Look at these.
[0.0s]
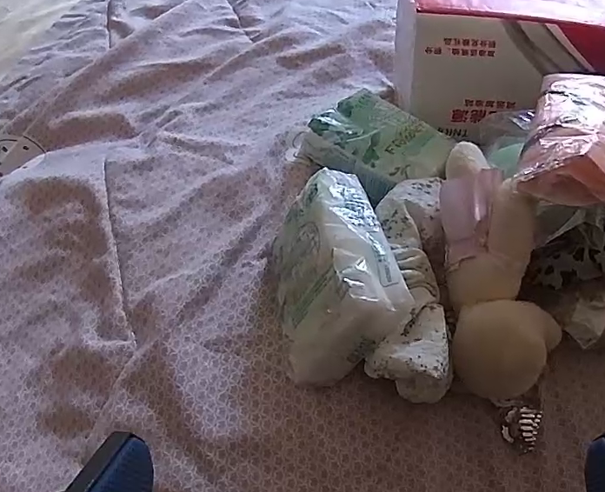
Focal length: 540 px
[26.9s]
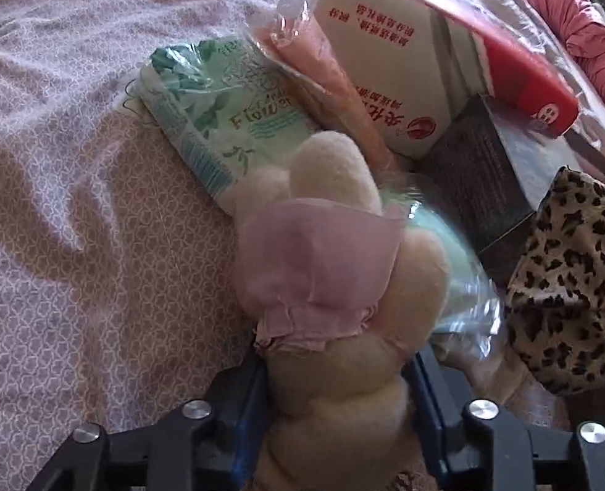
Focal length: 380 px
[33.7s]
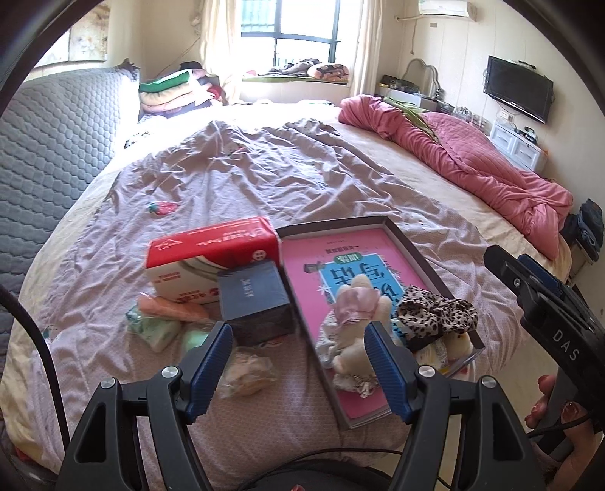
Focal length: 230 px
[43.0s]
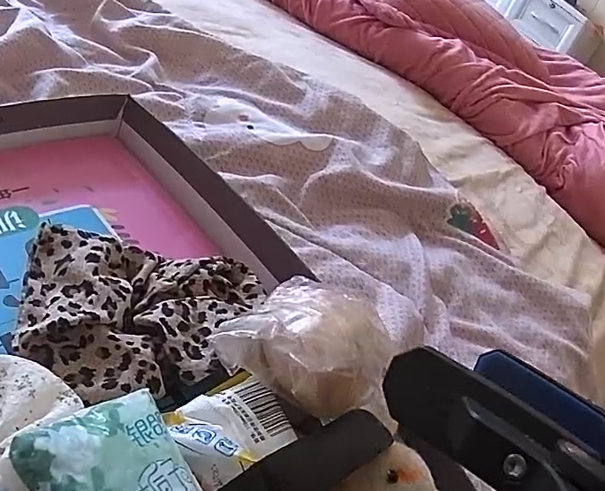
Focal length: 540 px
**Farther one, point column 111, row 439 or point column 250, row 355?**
Point column 250, row 355.

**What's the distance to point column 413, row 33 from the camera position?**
749 mm.

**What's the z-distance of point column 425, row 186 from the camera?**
451 mm.

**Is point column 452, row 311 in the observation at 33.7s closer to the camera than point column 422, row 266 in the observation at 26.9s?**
Nope.

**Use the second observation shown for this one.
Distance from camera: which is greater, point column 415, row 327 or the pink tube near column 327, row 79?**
The pink tube near column 327, row 79.

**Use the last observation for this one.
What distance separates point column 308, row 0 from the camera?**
790 mm.

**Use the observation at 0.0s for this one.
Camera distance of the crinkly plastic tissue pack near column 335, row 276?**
188 mm.

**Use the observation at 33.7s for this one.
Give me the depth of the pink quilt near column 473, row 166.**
636 mm.

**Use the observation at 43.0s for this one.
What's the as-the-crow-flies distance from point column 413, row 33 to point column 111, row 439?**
761 mm.

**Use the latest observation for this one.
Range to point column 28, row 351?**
174 mm.

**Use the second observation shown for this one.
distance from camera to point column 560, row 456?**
56 mm.

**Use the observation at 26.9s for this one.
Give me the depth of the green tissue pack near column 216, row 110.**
122 mm.

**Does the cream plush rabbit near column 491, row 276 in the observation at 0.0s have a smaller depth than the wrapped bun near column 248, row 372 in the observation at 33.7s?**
Yep.

